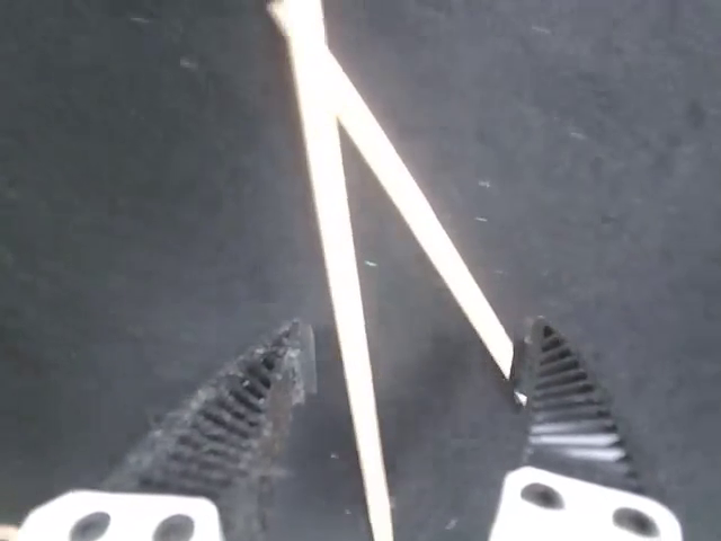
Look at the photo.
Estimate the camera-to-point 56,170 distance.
Roughly 116 mm.
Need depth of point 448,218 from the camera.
Roughly 134 mm.
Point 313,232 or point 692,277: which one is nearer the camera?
Point 313,232.
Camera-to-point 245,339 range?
Roughly 136 mm.
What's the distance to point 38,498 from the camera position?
Roughly 141 mm.
